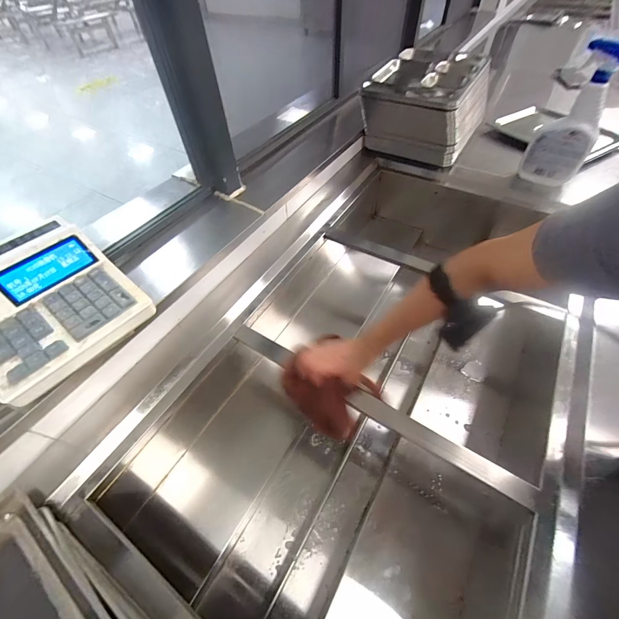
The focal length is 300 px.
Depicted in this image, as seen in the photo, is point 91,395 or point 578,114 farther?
point 578,114

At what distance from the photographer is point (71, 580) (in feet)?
1.072

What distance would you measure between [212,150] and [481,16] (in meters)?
2.380

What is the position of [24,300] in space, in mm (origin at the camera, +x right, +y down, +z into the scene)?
(-397, -13, 412)

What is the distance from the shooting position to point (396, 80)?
947 millimetres

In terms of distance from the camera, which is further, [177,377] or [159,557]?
[159,557]

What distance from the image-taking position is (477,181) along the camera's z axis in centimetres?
84.3

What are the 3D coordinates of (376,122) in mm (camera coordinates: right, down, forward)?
(195, -542, 856)

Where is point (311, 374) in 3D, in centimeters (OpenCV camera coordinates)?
(0.3, 10.1, 45.7)

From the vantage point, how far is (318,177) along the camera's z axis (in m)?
0.814

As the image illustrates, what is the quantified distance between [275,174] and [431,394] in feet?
2.162

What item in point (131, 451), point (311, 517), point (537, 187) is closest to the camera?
point (131, 451)

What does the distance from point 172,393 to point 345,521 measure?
402 millimetres

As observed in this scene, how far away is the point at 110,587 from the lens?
33.7 centimetres

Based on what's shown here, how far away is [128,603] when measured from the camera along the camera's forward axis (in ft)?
1.085

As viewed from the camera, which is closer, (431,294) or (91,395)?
(431,294)

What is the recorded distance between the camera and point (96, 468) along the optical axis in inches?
16.66

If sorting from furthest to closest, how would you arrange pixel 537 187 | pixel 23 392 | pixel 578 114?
pixel 537 187
pixel 578 114
pixel 23 392

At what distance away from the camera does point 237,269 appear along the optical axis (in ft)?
2.121

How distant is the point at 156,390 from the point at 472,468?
0.489m

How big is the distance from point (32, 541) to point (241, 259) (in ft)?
1.694

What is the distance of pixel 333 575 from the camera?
1.687ft

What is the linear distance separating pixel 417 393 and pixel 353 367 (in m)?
0.266
